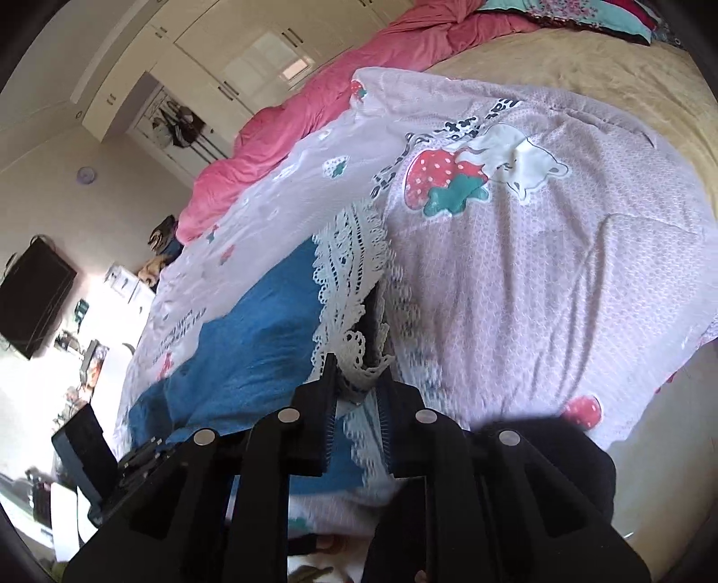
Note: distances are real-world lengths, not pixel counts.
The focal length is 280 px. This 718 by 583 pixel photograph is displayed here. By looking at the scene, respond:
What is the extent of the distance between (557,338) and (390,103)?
0.506 meters

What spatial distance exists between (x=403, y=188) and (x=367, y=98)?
1.287 feet

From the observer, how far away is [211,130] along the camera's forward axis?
8.411 ft

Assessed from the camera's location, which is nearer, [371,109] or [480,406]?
[480,406]

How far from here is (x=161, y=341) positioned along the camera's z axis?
548 mm

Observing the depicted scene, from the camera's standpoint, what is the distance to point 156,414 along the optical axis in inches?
11.94

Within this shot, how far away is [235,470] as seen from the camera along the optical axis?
0.212 feet

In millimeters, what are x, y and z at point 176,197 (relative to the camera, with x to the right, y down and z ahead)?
(-2194, -1176, 2670)

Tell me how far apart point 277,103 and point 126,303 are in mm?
2236

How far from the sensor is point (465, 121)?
0.908 ft

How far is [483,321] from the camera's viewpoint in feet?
0.472

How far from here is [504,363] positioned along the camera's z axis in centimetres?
13.2

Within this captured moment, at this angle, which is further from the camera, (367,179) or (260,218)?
(260,218)

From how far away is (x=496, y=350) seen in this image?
13.6cm

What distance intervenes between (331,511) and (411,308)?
17.4cm

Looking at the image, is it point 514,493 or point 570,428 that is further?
point 570,428

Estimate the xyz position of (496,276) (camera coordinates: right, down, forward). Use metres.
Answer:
(0.082, -0.011, 0.148)
